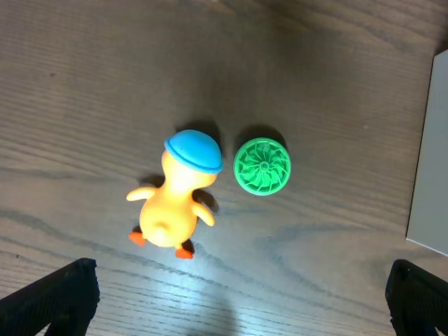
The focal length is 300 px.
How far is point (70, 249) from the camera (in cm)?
29.1
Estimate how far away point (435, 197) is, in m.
0.269
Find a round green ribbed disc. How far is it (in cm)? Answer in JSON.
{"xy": [261, 160], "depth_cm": 27.0}
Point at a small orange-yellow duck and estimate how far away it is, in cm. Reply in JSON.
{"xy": [191, 157], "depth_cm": 24.7}
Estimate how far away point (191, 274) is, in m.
0.296
